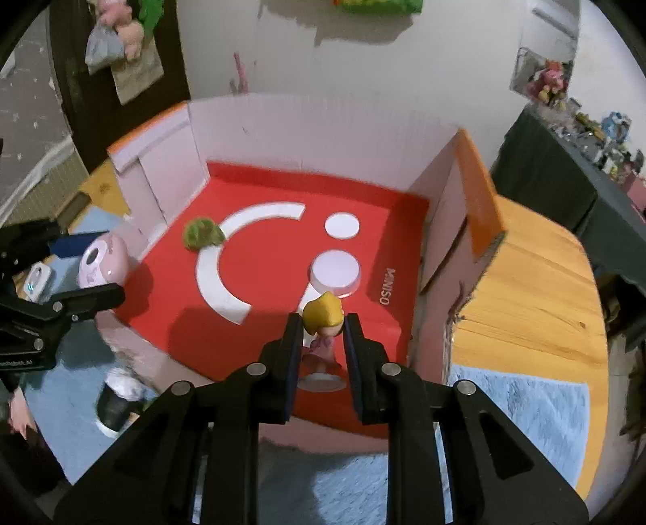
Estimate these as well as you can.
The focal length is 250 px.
Determine whether the small blonde figurine at column 323, row 323 is positioned at a distance of less than 28 centimetres from the camera. (Y/N)
Y
So how far away from us is the wooden table at column 532, row 290 in this picture? Answer in cm. No need to be exact. Leave out the unit.
19
Tell me the distance between the camera and the point at column 189, row 177. Answer in cm. No need to be exact. Leave out the unit.
25
